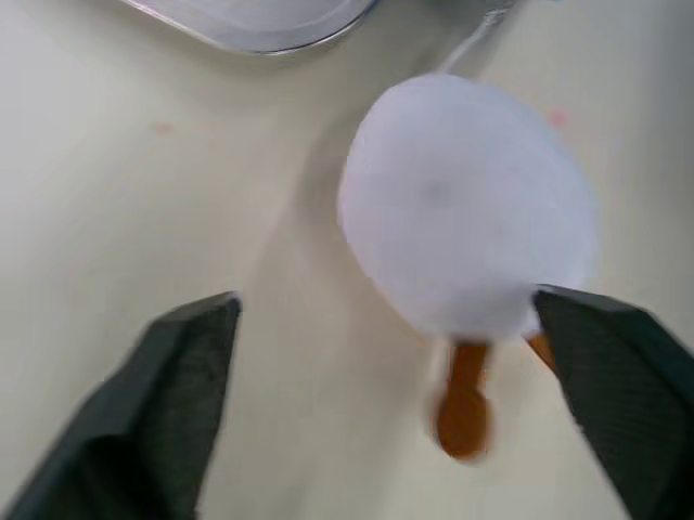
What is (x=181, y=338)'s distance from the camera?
0.231 feet

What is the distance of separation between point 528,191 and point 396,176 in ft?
0.113

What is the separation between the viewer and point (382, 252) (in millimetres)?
107

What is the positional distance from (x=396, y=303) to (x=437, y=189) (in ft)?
0.101

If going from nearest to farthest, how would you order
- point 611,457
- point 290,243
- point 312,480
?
point 611,457
point 312,480
point 290,243

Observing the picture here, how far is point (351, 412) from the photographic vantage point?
138 millimetres

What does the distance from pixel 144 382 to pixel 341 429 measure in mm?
88

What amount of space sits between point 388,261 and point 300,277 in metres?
0.056

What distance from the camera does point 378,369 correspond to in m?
0.141

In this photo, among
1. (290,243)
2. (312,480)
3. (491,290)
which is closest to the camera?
(491,290)

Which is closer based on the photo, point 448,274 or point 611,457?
point 611,457

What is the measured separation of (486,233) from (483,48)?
0.387ft

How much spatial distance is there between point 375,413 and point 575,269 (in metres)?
0.074

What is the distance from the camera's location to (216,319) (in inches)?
3.34

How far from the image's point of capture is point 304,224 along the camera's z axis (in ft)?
0.535

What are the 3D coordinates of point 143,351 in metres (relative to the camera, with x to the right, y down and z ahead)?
(-0.033, 0.015, 0.068)

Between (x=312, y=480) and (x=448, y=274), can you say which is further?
(x=312, y=480)

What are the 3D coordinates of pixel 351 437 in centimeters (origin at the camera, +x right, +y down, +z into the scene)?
(0.1, 5.7, 13.5)

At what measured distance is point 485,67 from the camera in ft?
0.585

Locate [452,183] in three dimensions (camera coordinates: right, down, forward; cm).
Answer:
(2.6, -1.9, 10.7)

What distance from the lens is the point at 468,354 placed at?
0.403 ft

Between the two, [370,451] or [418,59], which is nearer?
[370,451]

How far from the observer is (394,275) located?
0.106 m
